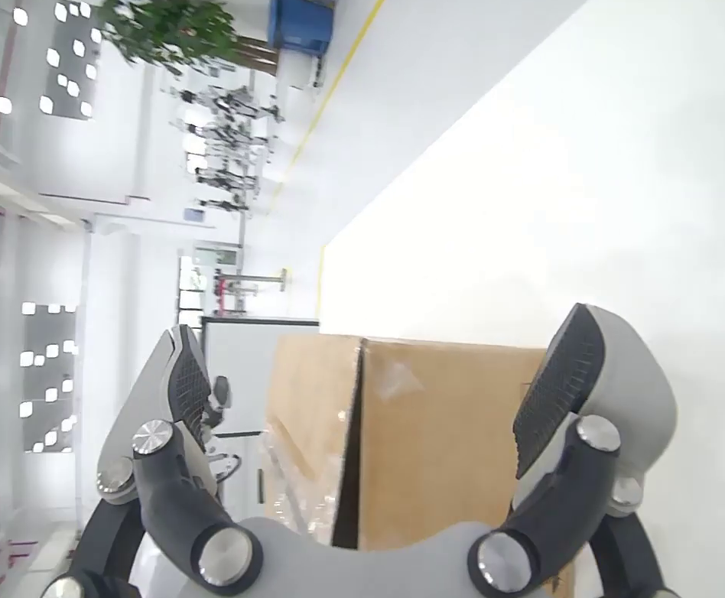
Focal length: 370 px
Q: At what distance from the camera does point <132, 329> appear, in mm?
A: Depth: 5320mm.
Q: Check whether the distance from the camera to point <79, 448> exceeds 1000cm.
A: No
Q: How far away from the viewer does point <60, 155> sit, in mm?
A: 4663mm from the camera.
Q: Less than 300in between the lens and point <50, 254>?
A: Yes
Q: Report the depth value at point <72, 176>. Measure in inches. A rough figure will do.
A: I'd say 187in.
